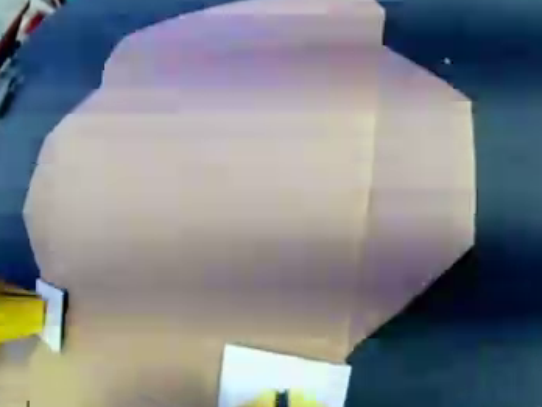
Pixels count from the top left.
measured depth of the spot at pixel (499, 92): 4 inches
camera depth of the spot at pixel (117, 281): 5 inches
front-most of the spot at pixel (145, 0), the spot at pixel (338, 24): the spot at pixel (338, 24)
